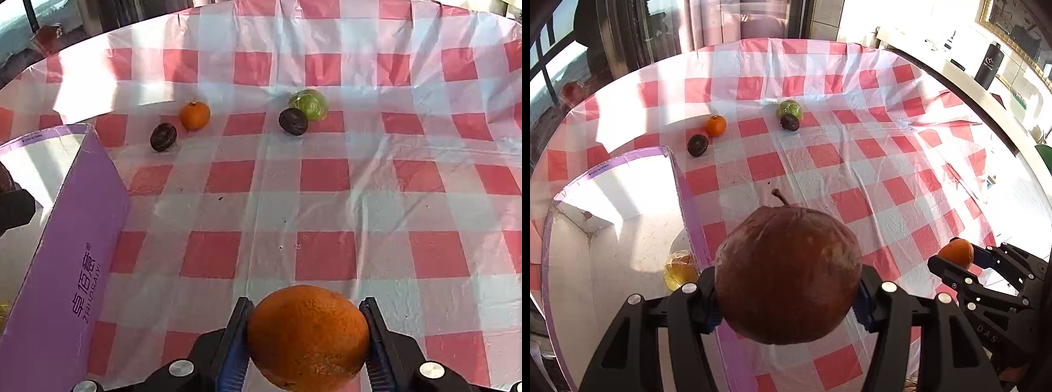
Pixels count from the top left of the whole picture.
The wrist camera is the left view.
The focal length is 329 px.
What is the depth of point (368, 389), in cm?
23.3
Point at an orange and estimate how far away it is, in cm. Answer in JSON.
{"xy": [308, 338], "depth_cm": 8.8}
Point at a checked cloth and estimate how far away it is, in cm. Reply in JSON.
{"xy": [410, 214], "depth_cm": 33.7}
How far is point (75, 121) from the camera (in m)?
0.423
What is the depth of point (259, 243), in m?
0.323
